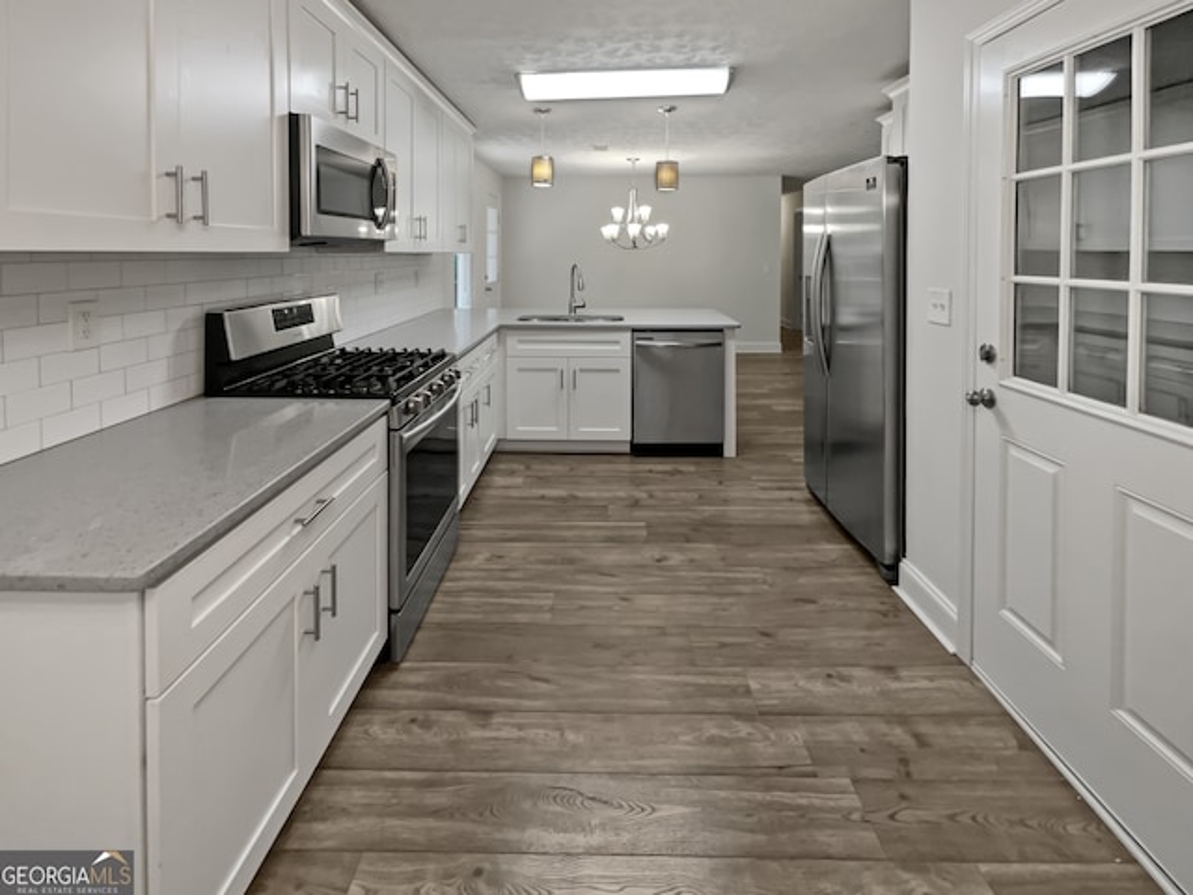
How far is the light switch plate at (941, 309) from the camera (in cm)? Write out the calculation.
Endpoints: (940, 288), (939, 325)
Real size ≈ 12.5 cm
Size in pixels = √((940 - 939)² + (325 - 288)²) = 37 px
Focal length ≈ 960 px
Depth = focal length × real size / size in pixels = 960 × 12.5 / 37 = 324.3 cm
